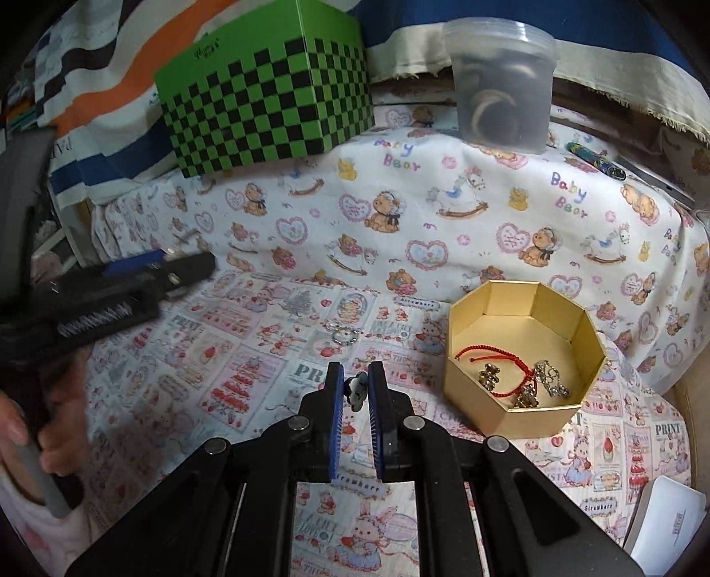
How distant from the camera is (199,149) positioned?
19.6 cm

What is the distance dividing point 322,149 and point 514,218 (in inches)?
5.89

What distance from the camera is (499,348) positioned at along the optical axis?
196 mm

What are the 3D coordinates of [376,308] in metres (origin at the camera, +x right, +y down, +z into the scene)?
(0.020, 0.009, 0.251)

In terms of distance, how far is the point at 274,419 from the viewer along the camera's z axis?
0.576 ft

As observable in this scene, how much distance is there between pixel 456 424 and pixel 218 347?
0.691 ft

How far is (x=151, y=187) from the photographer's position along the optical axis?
0.288m

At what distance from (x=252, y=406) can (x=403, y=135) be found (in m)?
0.245

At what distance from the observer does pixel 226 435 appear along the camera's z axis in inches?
6.50

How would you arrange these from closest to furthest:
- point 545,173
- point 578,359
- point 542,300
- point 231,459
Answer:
point 231,459, point 545,173, point 578,359, point 542,300

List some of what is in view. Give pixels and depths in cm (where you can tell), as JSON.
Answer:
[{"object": "red cord bracelet", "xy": [496, 363]}, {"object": "lighter", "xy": [596, 160]}, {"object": "small black-and-white flower-shaped charm", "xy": [356, 391], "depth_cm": 12.3}, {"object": "green-and-black checkered box", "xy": [270, 89], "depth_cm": 14.3}, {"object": "clear plastic tub", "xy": [501, 84]}, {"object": "gold octagonal box", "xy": [524, 355], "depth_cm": 18.4}]

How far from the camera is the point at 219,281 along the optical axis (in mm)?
319

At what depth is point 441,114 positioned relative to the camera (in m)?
0.222

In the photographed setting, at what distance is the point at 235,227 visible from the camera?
0.278m

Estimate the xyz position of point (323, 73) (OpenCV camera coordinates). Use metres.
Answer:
(-0.022, -0.159, 0.142)

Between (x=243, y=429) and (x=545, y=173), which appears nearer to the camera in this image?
(x=545, y=173)

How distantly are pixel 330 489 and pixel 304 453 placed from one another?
0.309 feet

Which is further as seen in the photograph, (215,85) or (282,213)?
(282,213)
